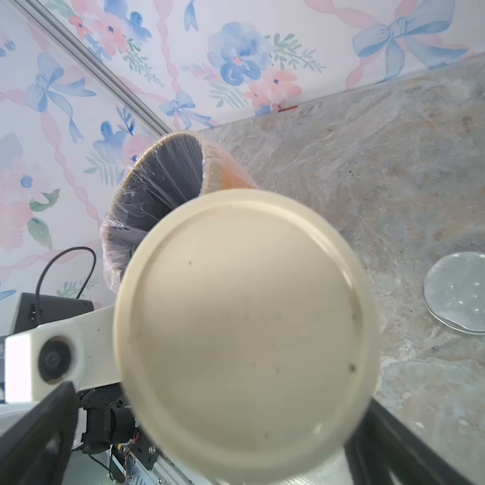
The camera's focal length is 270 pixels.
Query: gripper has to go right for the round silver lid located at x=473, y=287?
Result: yes
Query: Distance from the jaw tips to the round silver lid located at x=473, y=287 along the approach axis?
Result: Roughly 18.4 centimetres.
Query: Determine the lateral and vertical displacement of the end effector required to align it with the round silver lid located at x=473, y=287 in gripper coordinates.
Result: 28.3 centimetres right; 8.4 centimetres down.
